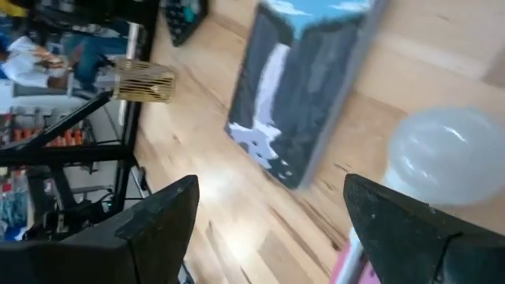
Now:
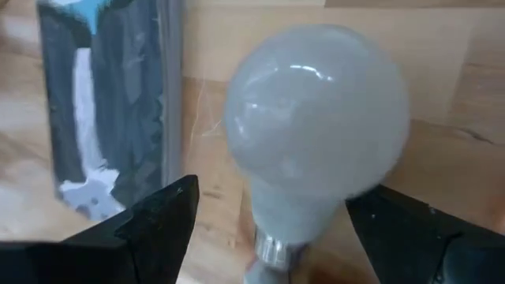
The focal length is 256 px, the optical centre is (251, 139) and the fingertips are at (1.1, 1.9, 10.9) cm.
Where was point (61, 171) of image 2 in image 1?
[233, 115]
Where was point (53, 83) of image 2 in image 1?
[250, 58]
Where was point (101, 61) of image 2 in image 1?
[295, 59]
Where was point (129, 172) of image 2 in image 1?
[288, 135]
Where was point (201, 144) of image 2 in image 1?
[346, 134]
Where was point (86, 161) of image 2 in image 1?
[257, 116]
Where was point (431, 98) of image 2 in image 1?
out of view
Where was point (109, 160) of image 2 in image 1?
[275, 122]
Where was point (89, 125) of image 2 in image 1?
[268, 95]
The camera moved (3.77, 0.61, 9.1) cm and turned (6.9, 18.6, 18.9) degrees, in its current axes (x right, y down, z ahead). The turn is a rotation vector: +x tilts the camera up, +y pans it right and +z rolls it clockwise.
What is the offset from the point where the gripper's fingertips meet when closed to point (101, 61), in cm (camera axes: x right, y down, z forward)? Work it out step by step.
Same point in image 1: (295, 59)
Lens distortion: small
Corrected for the turn = (295, 59) rotated by (-6.9, -18.6, -18.9) degrees = (190, 95)
Disparity in x = 190 - 101 = 89 px
Pixels from centre = 190 - 251 = -61 px
Depth = (focal length * move right - pixels from centre * move ahead) / disparity = (256 * 3.77 - (-61) * 9.1) / 89 = (965.12 - (-555.1)) / 89 = 1520.22 / 89 = 17.1 cm
Right of the camera = (x - centre x) * depth / focal length = (101 - 251) * 17.1 / 256 = -10.0 cm
Down from the camera = (y - centre y) * depth / focal length = (61 - 139) * 17.1 / 256 = -5.2 cm
From the fingertips = (right, down, depth) - fingertips = (-10.0, -5.2, 17.1) - (1.1, 1.9, 10.9) = (-11.1, -7.1, 6.2) cm
Would the fingertips close on that exact spot? no
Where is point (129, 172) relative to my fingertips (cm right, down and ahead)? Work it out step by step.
Same point in image 1: (288, 135)
Lens distortion: small
Corrected for the turn = (288, 135) rotated by (-6.9, -18.6, -18.9) degrees = (207, 168)
Disparity in x = 207 - 129 = 78 px
Pixels from centre = 207 - 251 = -44 px
Depth = (focal length * move right - pixels from centre * move ahead) / disparity = (256 * 3.77 - (-44) * 9.1) / 78 = (965.12 - (-400.4)) / 78 = 1365.52 / 78 = 17.5 cm
Right of the camera = (x - centre x) * depth / focal length = (129 - 251) * 17.5 / 256 = -8.3 cm
Down from the camera = (y - centre y) * depth / focal length = (172 - 139) * 17.5 / 256 = 2.3 cm
From the fingertips = (right, down, depth) - fingertips = (-8.3, 2.3, 17.5) - (1.1, 1.9, 10.9) = (-9.4, 0.4, 6.6) cm
Would the fingertips close on that exact spot? no
